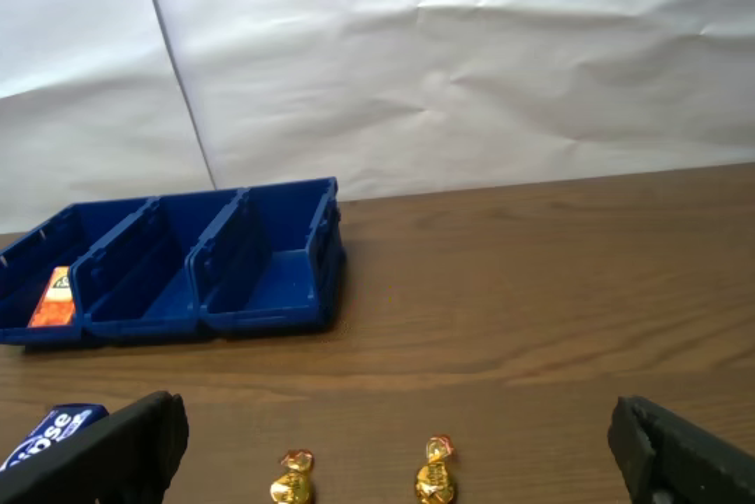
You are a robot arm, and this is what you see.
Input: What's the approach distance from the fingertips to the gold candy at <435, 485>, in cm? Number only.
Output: 8.8
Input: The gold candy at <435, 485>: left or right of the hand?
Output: right
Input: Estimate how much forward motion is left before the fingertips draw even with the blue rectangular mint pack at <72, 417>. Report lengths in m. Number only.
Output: 0.139
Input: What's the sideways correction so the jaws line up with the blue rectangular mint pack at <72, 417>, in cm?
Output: left by 22.5
